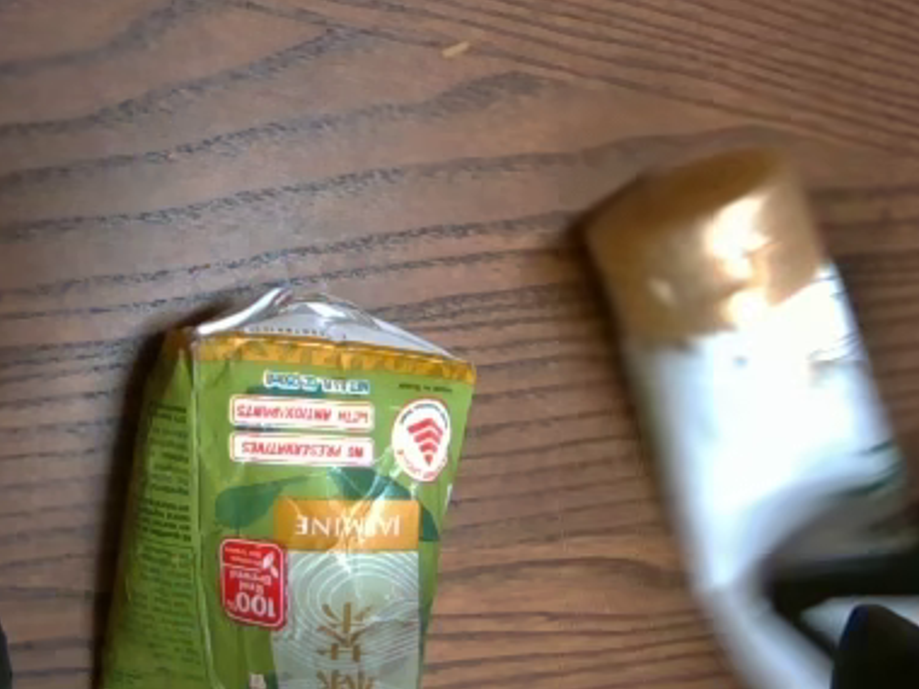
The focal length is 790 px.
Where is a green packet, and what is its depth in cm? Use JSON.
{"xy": [303, 417], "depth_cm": 13.1}
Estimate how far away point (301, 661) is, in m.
0.13
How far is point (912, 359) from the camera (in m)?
0.27
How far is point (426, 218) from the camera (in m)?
0.19
